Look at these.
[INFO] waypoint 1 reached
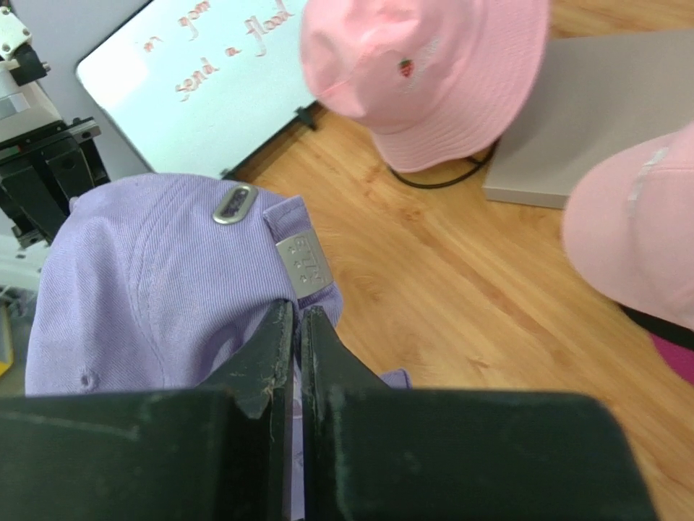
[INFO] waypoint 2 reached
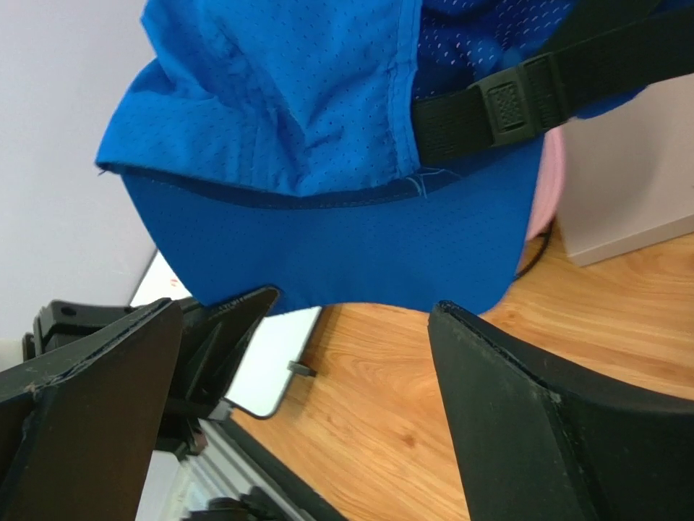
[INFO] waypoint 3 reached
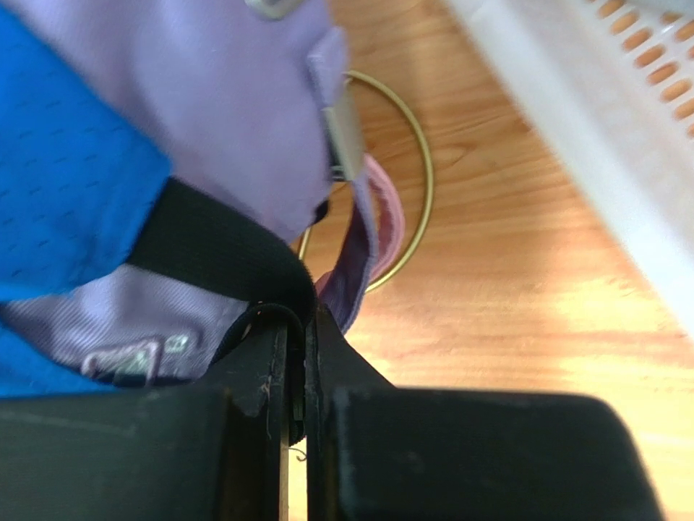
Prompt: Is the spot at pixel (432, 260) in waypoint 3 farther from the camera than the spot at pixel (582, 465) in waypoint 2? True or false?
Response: true

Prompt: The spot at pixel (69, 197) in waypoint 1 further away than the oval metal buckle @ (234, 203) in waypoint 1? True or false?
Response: true

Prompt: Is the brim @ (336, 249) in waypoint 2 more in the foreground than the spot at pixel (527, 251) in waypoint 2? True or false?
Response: true

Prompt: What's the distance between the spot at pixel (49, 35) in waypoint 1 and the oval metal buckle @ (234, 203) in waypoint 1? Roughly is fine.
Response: 71 cm

